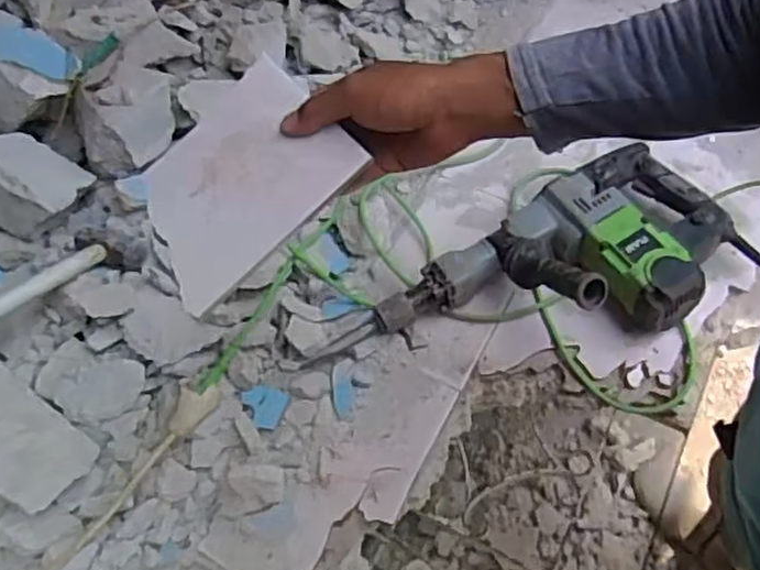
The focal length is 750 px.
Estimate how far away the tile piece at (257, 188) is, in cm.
56.4
